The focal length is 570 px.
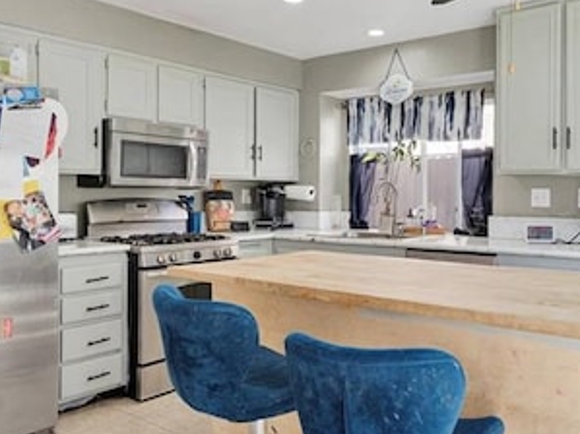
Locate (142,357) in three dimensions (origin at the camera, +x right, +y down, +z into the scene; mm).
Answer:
(-872, 850, 3666)

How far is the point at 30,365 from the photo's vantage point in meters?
3.05

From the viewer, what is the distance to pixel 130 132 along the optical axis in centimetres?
398

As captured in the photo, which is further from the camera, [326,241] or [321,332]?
[326,241]

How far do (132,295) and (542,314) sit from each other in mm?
2863

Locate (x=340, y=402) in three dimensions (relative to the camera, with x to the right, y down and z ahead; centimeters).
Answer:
(12, 40, 126)

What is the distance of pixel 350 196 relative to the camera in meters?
5.47

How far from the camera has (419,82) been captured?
178 inches

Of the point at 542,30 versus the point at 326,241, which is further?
the point at 326,241

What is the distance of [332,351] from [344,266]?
97 cm

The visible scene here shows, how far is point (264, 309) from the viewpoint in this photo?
2.25 m

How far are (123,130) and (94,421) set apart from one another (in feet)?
5.89

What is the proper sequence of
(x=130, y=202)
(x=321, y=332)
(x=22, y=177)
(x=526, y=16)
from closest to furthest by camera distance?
(x=321, y=332) → (x=22, y=177) → (x=526, y=16) → (x=130, y=202)

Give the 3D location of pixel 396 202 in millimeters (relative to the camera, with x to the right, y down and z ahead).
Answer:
(992, -136, 5117)

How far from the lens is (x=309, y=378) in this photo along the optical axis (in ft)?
4.31

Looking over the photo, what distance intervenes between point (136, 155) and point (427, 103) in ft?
7.93

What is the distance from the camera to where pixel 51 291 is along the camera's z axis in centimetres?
311

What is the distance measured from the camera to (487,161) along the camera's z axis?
4446 millimetres

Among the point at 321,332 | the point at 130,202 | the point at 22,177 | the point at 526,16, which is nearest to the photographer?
the point at 321,332

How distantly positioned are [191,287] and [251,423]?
2278 millimetres

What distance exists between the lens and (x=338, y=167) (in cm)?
547

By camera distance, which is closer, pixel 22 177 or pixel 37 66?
pixel 22 177

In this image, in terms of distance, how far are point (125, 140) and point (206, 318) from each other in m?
2.59
